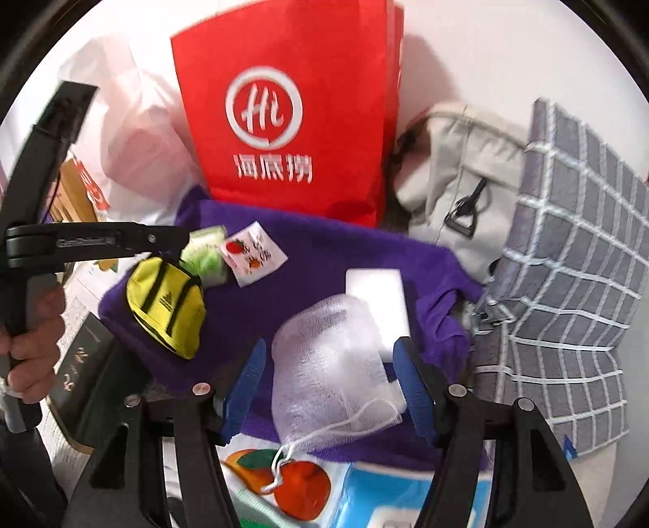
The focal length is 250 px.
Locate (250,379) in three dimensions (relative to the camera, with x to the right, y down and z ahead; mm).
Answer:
(-30, 40, 87)

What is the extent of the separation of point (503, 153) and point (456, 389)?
0.200 metres

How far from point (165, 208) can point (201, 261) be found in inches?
5.10

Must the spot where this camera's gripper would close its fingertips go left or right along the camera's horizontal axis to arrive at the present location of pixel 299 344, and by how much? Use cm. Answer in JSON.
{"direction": "left", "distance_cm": 2.3}

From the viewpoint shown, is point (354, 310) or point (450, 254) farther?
point (450, 254)

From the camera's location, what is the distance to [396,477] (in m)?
0.097

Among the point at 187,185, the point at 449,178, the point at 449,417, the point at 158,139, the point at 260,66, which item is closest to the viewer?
the point at 449,417

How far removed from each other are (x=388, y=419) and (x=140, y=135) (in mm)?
395

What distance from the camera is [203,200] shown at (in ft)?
0.997

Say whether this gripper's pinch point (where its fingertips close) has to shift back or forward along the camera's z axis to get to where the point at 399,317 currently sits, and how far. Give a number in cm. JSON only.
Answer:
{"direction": "forward", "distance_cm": 6.2}

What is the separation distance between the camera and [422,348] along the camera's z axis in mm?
183

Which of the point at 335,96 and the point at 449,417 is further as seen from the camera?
the point at 335,96

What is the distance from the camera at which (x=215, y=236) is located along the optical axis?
0.874 ft

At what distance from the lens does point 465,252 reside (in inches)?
8.81

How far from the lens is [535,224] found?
0.432ft

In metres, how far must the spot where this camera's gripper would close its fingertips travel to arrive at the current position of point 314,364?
0.051

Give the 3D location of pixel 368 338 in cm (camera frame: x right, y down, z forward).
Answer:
(2.9, 4.6, 18.0)

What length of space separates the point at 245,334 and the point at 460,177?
0.249 m

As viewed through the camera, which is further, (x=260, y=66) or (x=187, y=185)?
(x=187, y=185)

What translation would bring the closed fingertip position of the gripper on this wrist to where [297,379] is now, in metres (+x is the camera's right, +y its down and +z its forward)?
(-0.024, 0.037, 0.037)

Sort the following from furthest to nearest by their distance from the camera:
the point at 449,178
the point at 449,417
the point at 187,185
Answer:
the point at 187,185
the point at 449,178
the point at 449,417

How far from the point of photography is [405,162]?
24.5cm

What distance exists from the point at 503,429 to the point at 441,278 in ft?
0.560

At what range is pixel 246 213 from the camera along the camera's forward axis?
0.937 ft

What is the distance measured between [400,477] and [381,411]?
0.158 feet

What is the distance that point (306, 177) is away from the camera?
23.9 cm

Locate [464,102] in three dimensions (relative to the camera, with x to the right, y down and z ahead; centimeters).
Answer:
(16.6, -21.5, 22.0)
